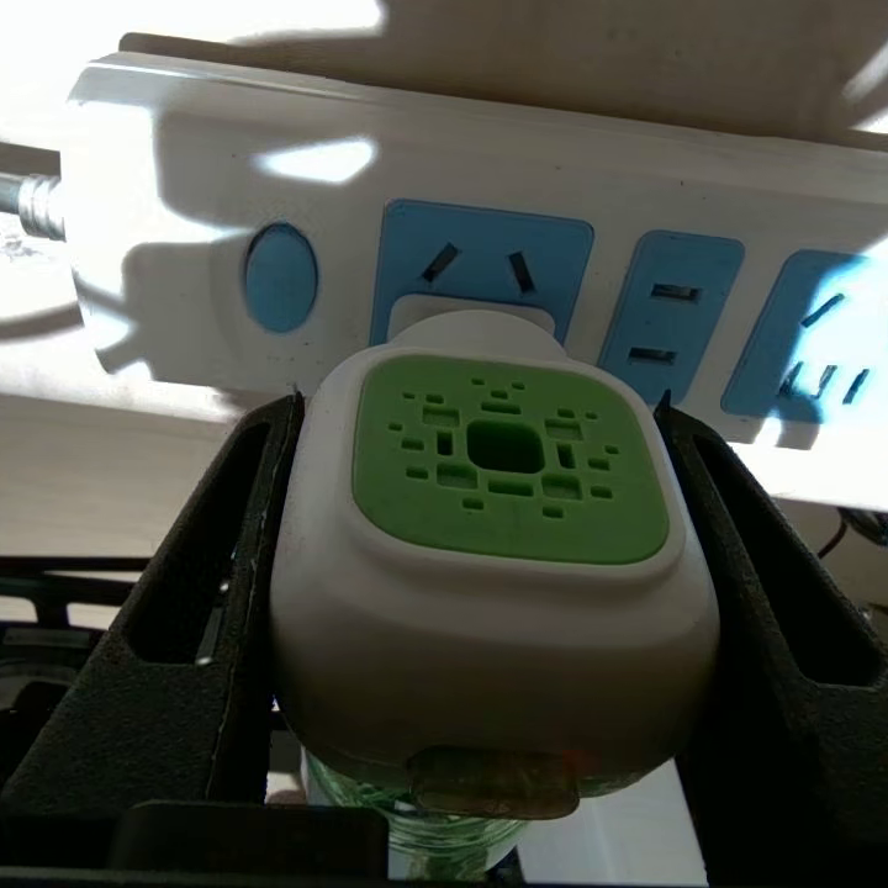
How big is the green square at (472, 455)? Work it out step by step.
Physical size ≈ 3.4 cm
Edge pixels: (354, 443), (656, 476)
Size in pixels = sqrt((656 - 354)^2 + (476 - 443)^2) = 304 px
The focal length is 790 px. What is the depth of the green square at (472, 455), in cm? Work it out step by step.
Depth = focal length * physical size / size in pixels = 790 * 3.4 / 304 = 8.8 cm
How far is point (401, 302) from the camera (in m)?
0.147
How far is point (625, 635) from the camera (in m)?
0.077
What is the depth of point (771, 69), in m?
0.145
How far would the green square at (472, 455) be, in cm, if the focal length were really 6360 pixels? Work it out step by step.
Depth = focal length * physical size / size in pixels = 6360 * 3.4 / 304 = 71.1 cm
